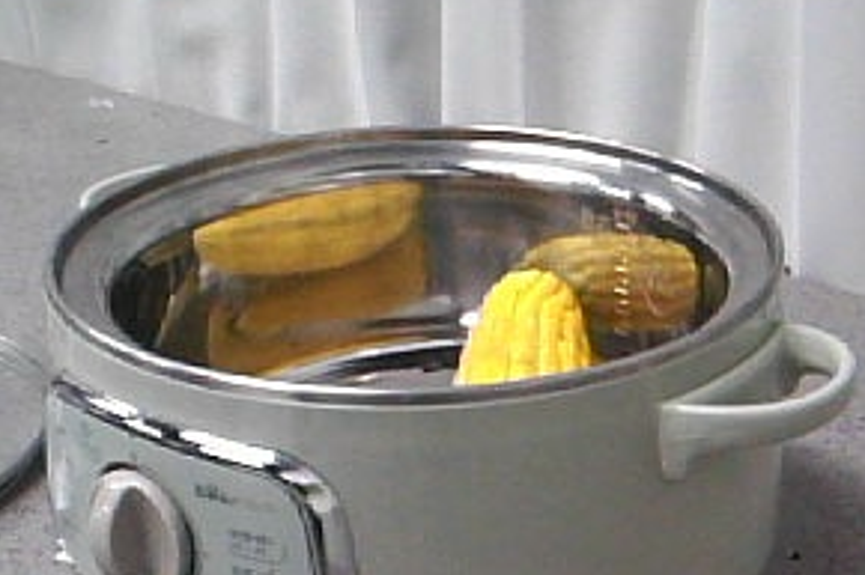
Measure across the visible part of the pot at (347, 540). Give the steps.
Real span: about 22.7 cm
Edge pixels: (49, 433), (803, 433)
Apparent span = 803 - 49 = 754 px
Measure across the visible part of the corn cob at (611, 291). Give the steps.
Real span: about 3.7 cm
Edge pixels: (611, 233), (611, 332)
Apparent span = 332 - 233 = 99 px
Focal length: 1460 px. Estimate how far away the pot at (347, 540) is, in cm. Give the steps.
Depth = focal length * real span / apparent span = 1460 * 22.7 / 754 = 44.0 cm
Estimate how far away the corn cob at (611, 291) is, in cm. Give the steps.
Depth = focal length * real span / apparent span = 1460 * 3.7 / 99 = 54.6 cm
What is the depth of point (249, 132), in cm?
102.8
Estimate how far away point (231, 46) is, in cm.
106.1
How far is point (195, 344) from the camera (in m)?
0.532
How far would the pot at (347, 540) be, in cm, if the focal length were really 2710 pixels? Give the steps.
Depth = focal length * real span / apparent span = 2710 * 22.7 / 754 = 81.6 cm
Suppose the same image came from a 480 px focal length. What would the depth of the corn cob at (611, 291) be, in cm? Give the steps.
Depth = focal length * real span / apparent span = 480 * 3.7 / 99 = 17.9 cm
